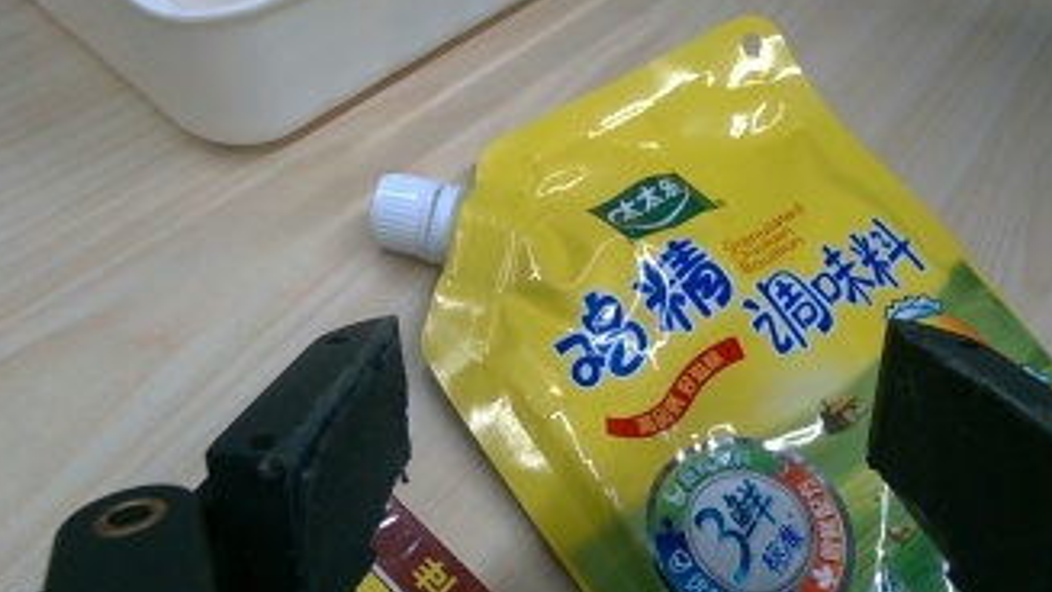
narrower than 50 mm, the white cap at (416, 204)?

Yep.

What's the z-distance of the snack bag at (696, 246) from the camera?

Around 180 mm.

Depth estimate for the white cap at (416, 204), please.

Around 174 mm.

